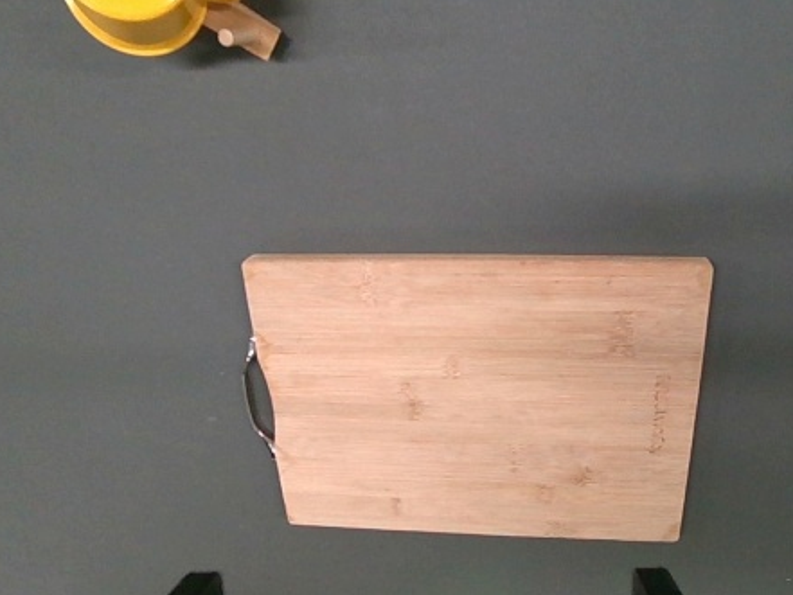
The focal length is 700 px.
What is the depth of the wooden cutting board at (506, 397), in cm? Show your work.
True size ≈ 32.5 cm
Edges: (271, 395), (697, 399)
Size in pixels = √((697 - 271)² + (399 - 395)²) = 426 px
Depth = focal length · true size / size in pixels = 700 · 32.5 / 426 = 53.4 cm
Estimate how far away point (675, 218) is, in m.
0.469
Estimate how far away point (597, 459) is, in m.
0.541
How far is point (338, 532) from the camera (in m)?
0.611
